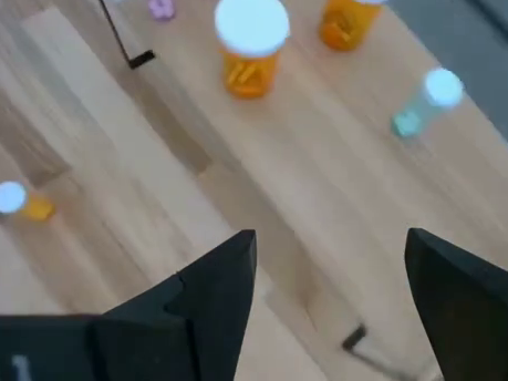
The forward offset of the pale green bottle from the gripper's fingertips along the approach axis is 150 mm.
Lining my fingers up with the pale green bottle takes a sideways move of 76 mm right.
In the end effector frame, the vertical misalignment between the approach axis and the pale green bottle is 22 mm up.
